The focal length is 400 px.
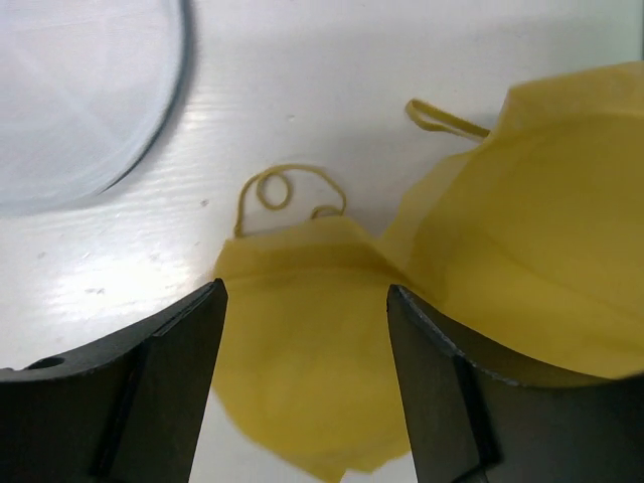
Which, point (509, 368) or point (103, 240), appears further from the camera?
point (103, 240)

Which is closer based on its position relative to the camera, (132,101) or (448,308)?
(132,101)

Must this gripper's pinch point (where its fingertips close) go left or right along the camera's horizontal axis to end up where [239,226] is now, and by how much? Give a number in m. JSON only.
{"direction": "left", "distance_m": 0.038}

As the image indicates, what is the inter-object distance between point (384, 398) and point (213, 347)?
0.134 meters

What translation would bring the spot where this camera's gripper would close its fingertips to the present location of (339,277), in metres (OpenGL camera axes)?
(0.016, -0.001, -0.069)

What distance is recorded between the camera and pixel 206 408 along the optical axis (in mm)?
241

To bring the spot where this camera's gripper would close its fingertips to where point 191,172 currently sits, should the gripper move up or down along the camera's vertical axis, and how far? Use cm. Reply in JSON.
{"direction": "up", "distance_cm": 5.5}

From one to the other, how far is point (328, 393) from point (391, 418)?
0.137 ft

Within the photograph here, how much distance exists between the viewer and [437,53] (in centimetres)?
21.1

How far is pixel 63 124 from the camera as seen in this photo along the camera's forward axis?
0.618 ft

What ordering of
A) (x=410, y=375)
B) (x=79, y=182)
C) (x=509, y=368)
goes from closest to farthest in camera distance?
1. (x=509, y=368)
2. (x=410, y=375)
3. (x=79, y=182)

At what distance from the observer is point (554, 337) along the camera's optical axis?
0.206m

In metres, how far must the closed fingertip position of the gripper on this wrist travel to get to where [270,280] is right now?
0.073

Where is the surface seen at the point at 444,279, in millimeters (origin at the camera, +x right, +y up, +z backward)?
(67, -19, -212)

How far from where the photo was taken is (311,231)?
0.708ft

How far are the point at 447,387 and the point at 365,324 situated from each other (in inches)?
5.63

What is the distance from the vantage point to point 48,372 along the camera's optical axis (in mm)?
66

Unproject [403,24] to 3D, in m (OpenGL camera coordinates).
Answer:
(0.043, 0.115, -0.204)

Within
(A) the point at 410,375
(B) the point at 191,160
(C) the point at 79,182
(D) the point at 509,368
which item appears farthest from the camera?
(B) the point at 191,160

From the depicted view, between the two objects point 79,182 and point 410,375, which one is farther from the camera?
point 79,182

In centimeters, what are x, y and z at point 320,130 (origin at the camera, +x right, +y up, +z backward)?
(0.0, 6.1, -21.1)

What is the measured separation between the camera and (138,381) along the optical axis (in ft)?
0.266

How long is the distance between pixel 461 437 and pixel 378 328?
0.493ft

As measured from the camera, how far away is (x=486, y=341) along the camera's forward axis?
0.299 feet

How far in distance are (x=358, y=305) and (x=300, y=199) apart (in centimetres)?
6.7

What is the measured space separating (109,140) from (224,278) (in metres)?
0.089

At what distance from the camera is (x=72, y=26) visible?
0.177 meters
